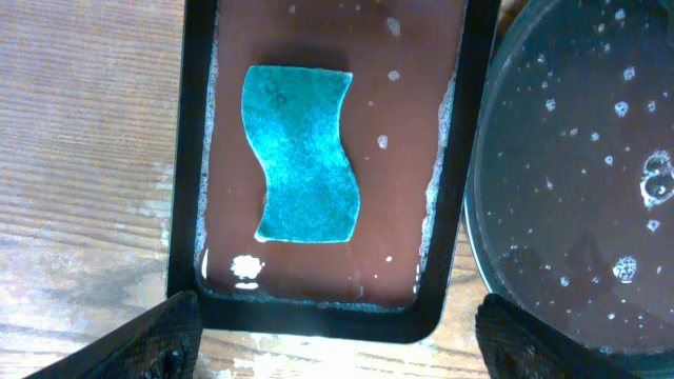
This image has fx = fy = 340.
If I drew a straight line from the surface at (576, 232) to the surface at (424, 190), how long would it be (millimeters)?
My estimate is 133 millimeters.
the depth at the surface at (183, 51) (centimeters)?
Somewhere near 19.9 centimeters.
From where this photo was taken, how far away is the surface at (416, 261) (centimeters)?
Estimated at 26.8 centimeters.
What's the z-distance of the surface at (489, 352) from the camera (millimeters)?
About 89 millimeters.
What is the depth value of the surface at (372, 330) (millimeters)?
About 263 millimeters.
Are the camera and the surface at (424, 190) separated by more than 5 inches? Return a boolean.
True
